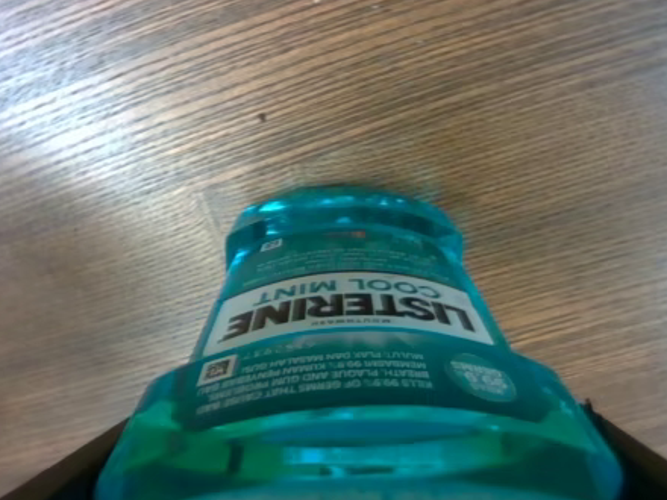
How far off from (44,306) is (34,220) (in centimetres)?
3.6

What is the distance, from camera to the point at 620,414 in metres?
0.222

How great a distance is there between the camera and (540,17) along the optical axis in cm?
16.0

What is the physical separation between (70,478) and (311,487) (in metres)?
0.034

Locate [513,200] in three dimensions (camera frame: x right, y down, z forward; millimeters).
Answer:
(68, -19, 183)

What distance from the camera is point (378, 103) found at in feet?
0.559

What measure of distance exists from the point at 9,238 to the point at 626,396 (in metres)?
0.268

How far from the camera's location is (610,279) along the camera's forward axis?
0.195 m

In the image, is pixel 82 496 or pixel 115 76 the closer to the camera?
pixel 82 496

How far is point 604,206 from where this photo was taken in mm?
184

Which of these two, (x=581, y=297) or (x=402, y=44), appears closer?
(x=402, y=44)

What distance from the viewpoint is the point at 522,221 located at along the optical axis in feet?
0.610

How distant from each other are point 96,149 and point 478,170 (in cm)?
13.6

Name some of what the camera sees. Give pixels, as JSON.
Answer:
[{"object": "bottle", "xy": [343, 332]}]

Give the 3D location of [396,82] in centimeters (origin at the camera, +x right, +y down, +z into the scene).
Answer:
(2.2, -5.7, 16.8)

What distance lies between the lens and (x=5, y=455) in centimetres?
22.9

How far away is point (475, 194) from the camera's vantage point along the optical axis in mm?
182

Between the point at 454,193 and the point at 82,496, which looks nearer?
the point at 82,496
